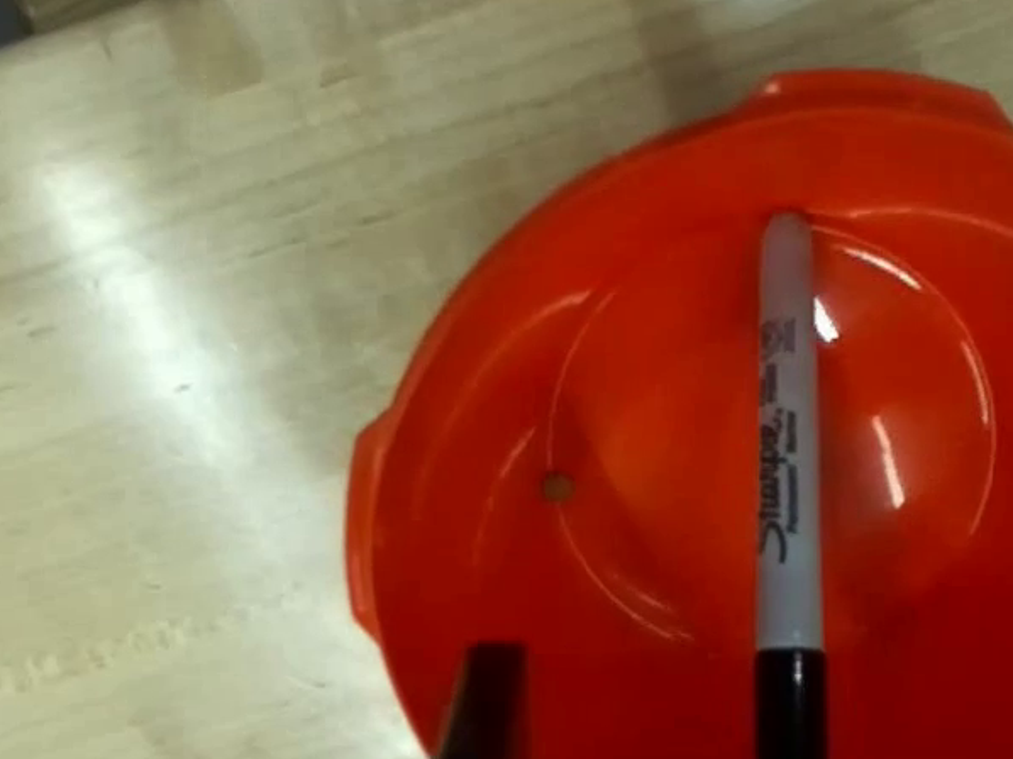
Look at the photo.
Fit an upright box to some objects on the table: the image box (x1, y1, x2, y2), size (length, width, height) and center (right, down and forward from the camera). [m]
white cylindrical object: [757, 213, 823, 651], [0.069, 0.011, 0.057], [0.052, 0.006, 0.229] m

